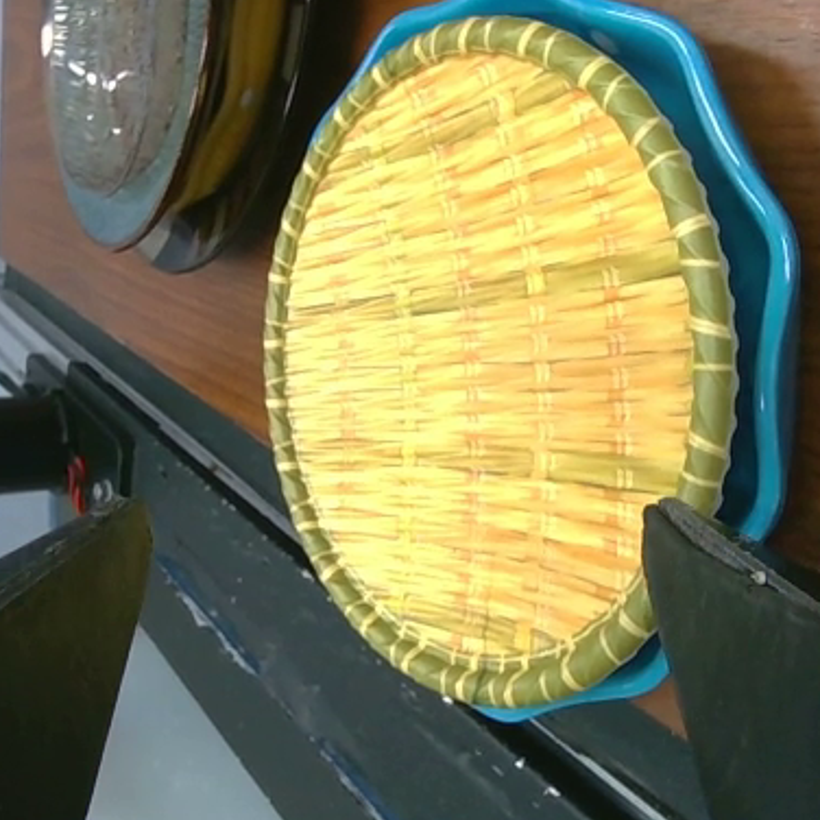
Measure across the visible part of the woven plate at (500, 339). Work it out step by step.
Real size ≈ 16.7 cm
Edges: (500, 18), (500, 705)
Size in the image = 705 − 18 = 687 px
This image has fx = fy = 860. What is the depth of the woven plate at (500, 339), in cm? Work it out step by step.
Distance from the camera = focal length × real size ÷ size in the image = 860 × 16.7 ÷ 687 = 20.9 cm
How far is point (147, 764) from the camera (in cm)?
49.4
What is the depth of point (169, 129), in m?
0.302
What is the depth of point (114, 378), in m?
0.529
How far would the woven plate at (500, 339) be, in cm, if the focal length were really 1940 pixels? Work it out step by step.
Distance from the camera = focal length × real size ÷ size in the image = 1940 × 16.7 ÷ 687 = 47.2 cm
